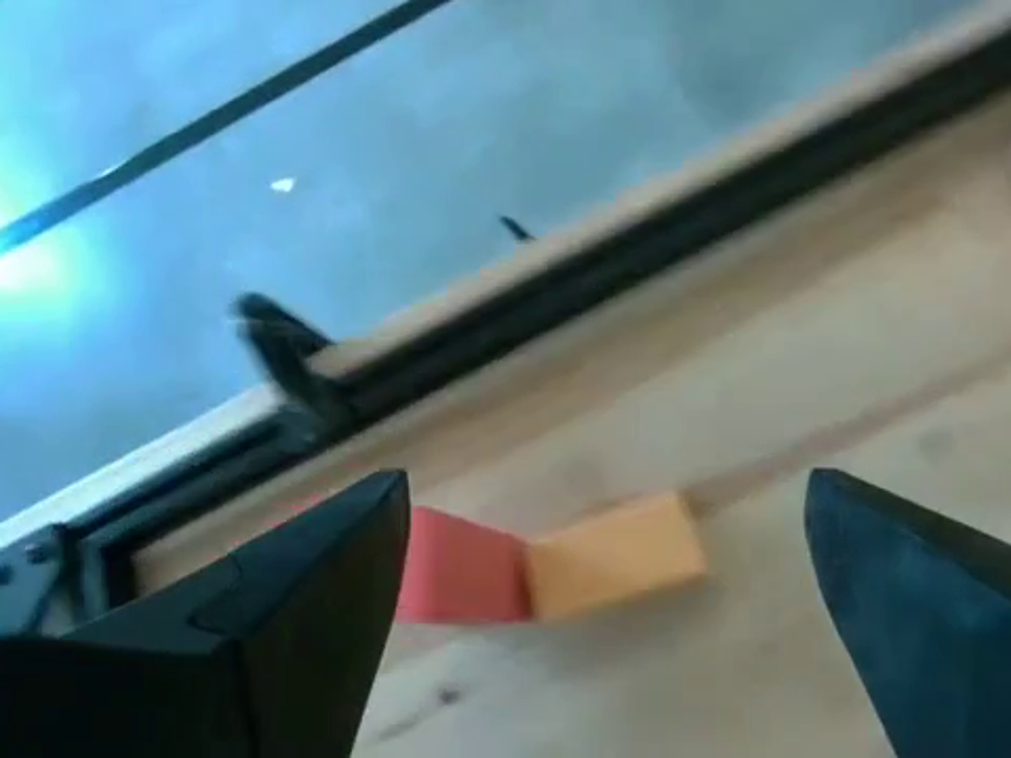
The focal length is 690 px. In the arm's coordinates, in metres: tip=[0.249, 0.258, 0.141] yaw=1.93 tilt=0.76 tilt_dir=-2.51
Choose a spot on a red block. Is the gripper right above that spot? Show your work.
Red block: at (458, 569)
Spot straight below the gripper: (683, 584)
Offset right in the picture ~ -0.059 m
Offset up in the picture ~ 0.001 m
Picture right, in the arm's axes = (cos(yaw), sin(yaw)) = (cos(1.93), sin(1.93)) = (-0.352, 0.936)
Picture up, in the arm's axes = (-sin(yaw), cos(yaw)) = (-0.936, -0.352)
Move = offset right * picture right + offset up * picture up = -0.059 * (-0.352, 0.936) + 0.001 * (-0.936, -0.352) = (0.020, -0.056) m
Goal = tip + move = (0.249, 0.258) + (0.020, -0.056) = (0.269, 0.202) m
Distance to move = sqrt(0.020**2 + (-0.056)**2) = 0.059 m
Lined up (within 0.02 m)? 0.059 >= 0.02, so no
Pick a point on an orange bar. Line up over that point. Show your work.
Orange bar: at (609, 552)
Spot straight below the gripper: (683, 584)
Offset right in the picture ~ -0.026 m
Offset up in the picture ~ 0.012 m
Picture right, in the arm's axes = (cos(yaw), sin(yaw)) = (cos(1.93), sin(1.93)) = (-0.352, 0.936)
Picture up, in the arm's axes = (-sin(yaw), cos(yaw)) = (-0.936, -0.352)
Move = offset right * picture right + offset up * picture up = -0.026 * (-0.352, 0.936) + 0.012 * (-0.936, -0.352) = (-0.002, -0.029) m
Goal = tip + move = (0.249, 0.258) + (-0.002, -0.029) = (0.247, 0.229) m
Distance to move = sqrt((-0.002)**2 + (-0.029)**2) = 0.029 m
Lined up before moving (within 0.02 m)? 0.029 >= 0.02, so no
